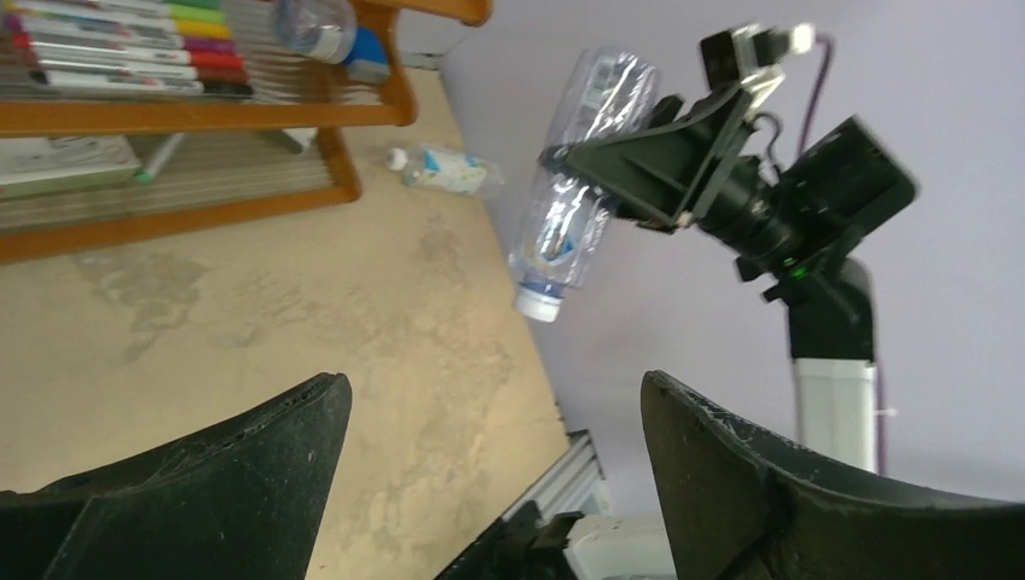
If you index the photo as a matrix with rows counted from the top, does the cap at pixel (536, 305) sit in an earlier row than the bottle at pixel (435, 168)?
No
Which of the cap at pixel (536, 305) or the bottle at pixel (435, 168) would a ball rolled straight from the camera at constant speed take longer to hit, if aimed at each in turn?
The bottle
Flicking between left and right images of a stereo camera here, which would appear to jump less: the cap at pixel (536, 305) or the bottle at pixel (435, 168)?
The bottle
